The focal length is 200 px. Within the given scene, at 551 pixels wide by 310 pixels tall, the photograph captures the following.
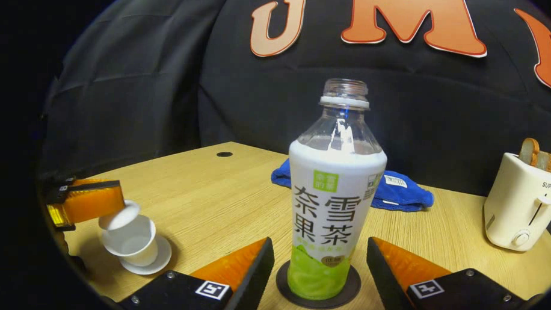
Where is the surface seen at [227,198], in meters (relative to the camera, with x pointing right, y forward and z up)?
(-0.100, 0.377, -0.098)

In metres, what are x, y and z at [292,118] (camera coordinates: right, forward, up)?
(0.048, 0.578, 0.124)

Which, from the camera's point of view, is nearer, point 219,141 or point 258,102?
point 258,102

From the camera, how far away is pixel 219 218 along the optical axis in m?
0.309

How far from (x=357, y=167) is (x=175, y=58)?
42.02 inches

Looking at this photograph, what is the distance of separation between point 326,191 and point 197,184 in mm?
423

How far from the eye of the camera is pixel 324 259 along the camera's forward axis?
11.0cm

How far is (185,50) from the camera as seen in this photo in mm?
808

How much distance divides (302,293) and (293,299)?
0.016m

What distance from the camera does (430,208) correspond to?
279mm

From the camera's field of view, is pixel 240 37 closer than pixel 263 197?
No

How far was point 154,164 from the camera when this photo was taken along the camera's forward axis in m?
0.594

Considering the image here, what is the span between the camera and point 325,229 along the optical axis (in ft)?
0.325

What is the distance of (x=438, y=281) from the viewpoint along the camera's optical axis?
46 mm

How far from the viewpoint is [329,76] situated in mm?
447

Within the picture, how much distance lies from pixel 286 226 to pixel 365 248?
0.126 metres

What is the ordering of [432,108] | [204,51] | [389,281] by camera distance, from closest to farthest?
[389,281] < [432,108] < [204,51]

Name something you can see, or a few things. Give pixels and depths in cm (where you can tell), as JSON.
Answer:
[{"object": "dark coaster", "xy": [284, 293], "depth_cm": 14.9}, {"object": "lid", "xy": [120, 217]}, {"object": "water bottle", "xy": [336, 202]}, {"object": "teacup", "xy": [133, 242]}, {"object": "wooden table", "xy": [214, 191], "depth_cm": 40.8}]
